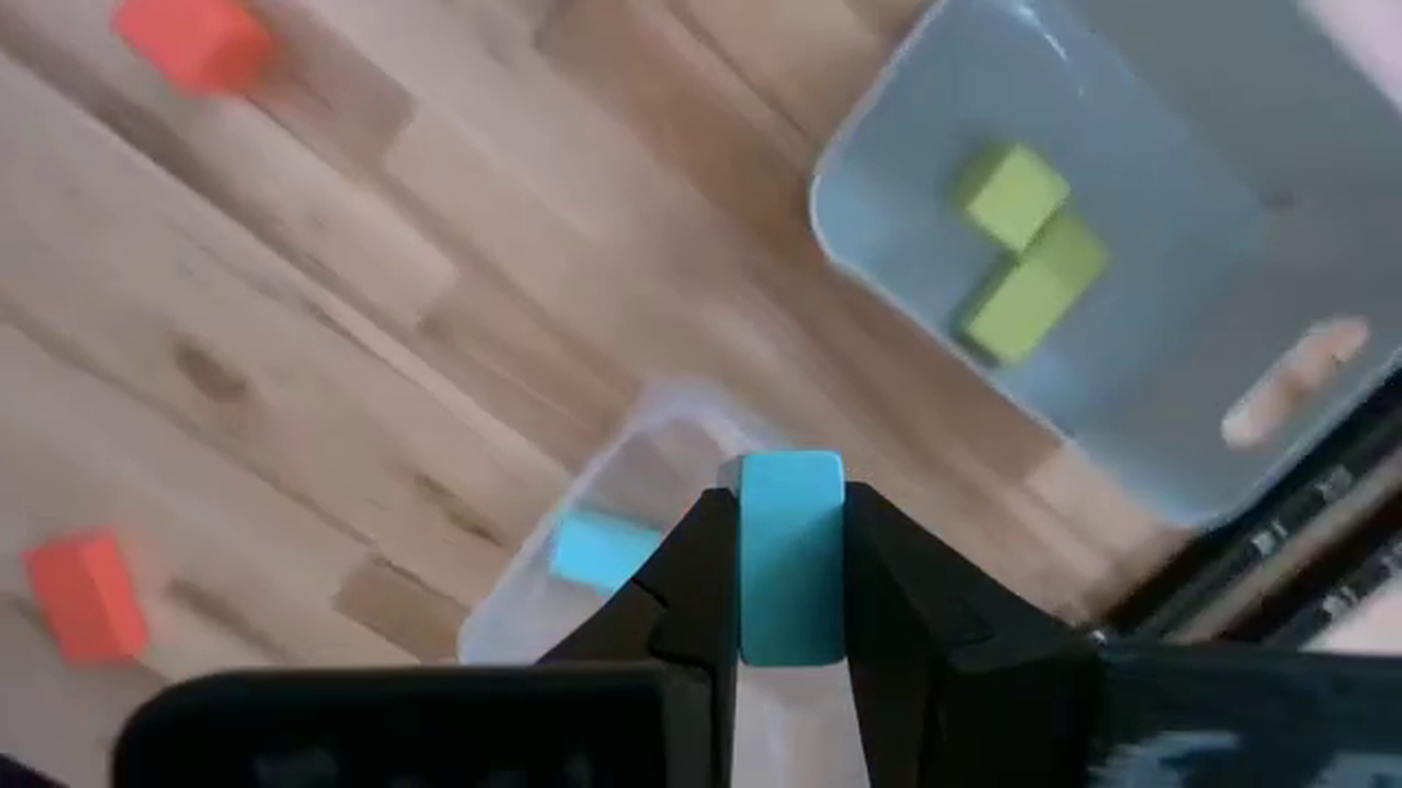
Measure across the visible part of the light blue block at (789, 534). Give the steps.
Physical span ≈ 2.8 cm
Edge pixels: (783, 452), (799, 666)
Span in the image = √((799 - 783)² + (666 - 452)²) = 215 px
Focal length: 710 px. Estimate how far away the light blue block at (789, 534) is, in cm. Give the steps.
Distance = focal length · physical span / span in the image = 710 · 2.8 / 215 = 9.2 cm
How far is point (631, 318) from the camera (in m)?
0.309
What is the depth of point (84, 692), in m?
0.355
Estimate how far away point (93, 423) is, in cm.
31.4
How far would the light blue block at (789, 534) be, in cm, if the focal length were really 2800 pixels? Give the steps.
Distance = focal length · physical span / span in the image = 2800 · 2.8 / 215 = 36.5 cm
